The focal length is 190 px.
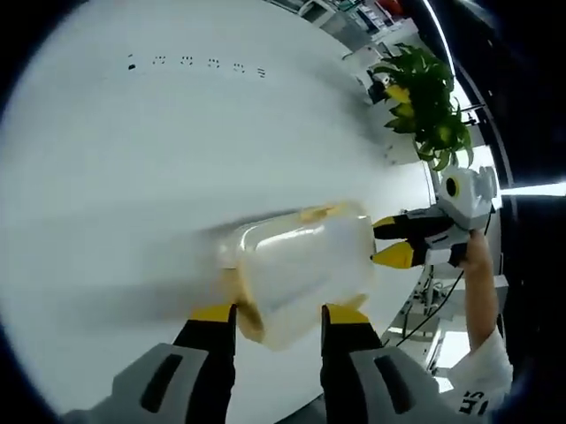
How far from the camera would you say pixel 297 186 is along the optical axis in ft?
0.82

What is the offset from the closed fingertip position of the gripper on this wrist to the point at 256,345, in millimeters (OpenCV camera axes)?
(-24, 100, 61)

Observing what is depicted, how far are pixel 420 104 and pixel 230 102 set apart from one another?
0.40 metres

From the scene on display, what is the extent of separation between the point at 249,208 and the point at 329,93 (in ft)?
1.16

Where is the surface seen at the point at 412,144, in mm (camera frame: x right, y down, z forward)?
(348, -196, 370)

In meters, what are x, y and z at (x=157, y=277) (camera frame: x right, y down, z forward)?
(-0.112, 0.054, 0.140)

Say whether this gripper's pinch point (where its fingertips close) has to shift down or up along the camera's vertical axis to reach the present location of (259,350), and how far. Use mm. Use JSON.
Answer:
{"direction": "down", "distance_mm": 108}

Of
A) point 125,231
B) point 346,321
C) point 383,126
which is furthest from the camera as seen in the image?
point 383,126

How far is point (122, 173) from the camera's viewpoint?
0.421 feet

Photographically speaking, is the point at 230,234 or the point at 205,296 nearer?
the point at 205,296

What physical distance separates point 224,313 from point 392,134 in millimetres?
533

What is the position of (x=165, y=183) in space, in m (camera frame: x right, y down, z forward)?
(-0.110, -0.035, 0.155)

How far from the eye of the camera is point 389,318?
391 mm

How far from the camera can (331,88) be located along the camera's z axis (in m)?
0.36

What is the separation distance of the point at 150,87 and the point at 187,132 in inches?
3.56

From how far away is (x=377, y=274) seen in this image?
14.04 inches

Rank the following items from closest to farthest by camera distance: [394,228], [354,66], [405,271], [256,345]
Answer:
[256,345] → [394,228] → [405,271] → [354,66]

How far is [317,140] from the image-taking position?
0.958 feet

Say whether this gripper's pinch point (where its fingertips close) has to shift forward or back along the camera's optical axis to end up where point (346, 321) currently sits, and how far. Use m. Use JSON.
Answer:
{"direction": "back", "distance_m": 0.044}

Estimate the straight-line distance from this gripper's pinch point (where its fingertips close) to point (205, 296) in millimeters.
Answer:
85

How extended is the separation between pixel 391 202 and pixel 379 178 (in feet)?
0.27

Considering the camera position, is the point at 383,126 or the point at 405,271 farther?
the point at 405,271

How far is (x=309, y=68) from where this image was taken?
0.33 m

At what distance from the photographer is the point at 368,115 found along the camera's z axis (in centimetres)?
45.5

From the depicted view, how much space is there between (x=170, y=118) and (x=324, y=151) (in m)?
0.24

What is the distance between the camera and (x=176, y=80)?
0.16 metres

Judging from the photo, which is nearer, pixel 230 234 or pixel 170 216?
pixel 170 216
